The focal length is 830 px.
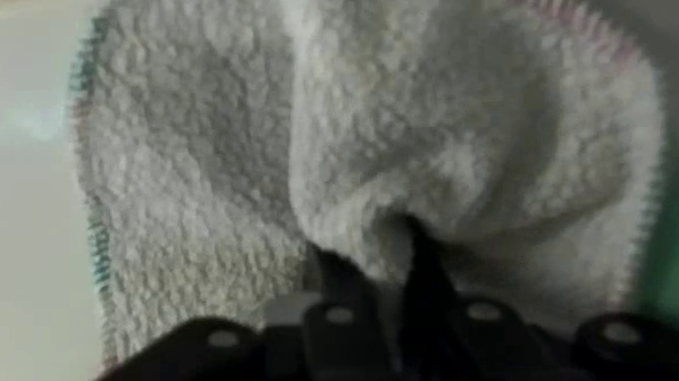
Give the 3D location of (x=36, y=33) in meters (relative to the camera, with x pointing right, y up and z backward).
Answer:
(-0.052, 0.027, -0.138)

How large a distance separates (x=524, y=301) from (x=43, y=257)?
9.6cm

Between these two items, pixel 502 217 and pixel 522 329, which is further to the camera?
pixel 502 217

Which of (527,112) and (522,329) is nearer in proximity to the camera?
(522,329)

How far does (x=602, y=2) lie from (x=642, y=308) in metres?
0.06

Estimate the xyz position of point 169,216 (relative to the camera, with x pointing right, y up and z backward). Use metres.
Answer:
(-0.033, -0.005, -0.157)

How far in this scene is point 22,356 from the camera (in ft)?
0.62

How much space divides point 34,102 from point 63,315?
0.186 feet

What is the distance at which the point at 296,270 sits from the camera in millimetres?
163

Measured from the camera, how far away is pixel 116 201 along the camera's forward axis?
15.3 cm

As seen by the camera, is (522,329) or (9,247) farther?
(9,247)

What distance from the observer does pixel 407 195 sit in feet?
0.47

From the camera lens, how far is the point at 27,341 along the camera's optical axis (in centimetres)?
18.5

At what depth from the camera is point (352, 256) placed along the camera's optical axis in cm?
14.6

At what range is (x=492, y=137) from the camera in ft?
0.48

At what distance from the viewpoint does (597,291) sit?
15.8cm

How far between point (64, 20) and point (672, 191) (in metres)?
0.11

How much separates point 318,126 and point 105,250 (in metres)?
0.05

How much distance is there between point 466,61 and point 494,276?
41mm

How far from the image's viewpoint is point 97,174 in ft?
0.49

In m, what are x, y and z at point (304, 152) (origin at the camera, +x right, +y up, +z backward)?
(-0.006, 0.007, -0.146)
